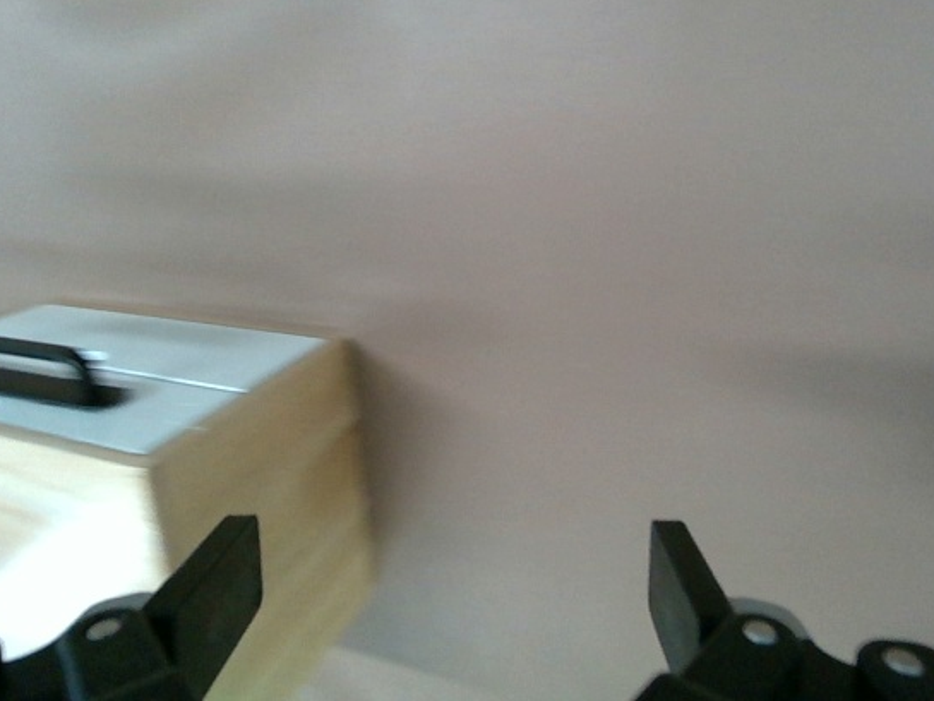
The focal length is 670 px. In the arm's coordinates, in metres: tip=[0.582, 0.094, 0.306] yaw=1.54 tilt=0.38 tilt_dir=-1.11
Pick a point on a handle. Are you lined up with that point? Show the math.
Handle: at (21, 345)
Going straight down, the gripper lands at: (637, 257)
Error right in the picture ~ -0.387 m
Error up in the picture ~ -0.054 m
Picture right, in the arm's axes = (cos(yaw), sin(yaw)) = (cos(1.54), sin(1.54)) = (0.031, 1.000)
Picture up, in the arm's axes = (-sin(yaw), cos(yaw)) = (-1.000, 0.031)
Move = error right * picture right + error up * picture up = -0.387 * (0.031, 1.000) + (-0.054) * (-1.000, 0.031) = (0.042, -0.389) m
Goal = tip + move = (0.582, 0.094) + (0.042, -0.389) = (0.624, -0.295) m
Length of the move = sqrt(0.042**2 + (-0.389)**2) = 0.391 m
Lined up (within 0.02 m)? 0.391 >= 0.02, so no
